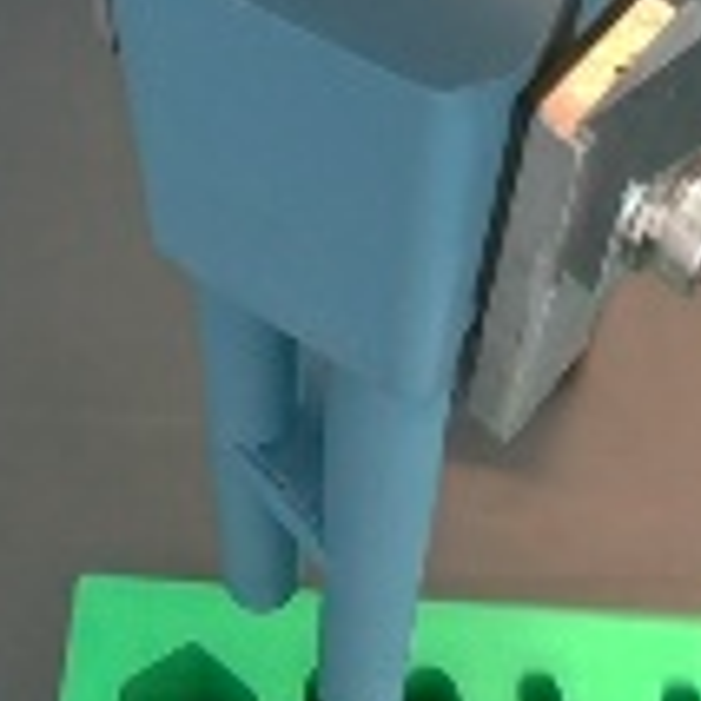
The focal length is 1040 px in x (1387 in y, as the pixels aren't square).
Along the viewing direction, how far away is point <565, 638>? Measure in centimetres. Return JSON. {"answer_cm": 36.6}
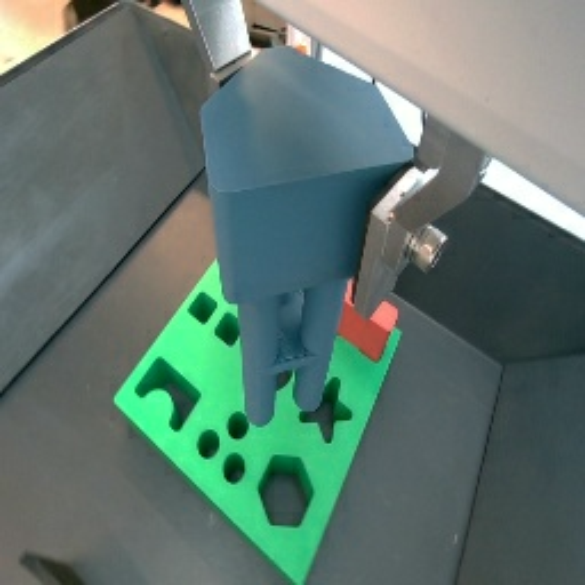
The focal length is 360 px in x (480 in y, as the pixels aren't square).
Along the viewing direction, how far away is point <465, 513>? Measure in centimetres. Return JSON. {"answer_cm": 38.3}
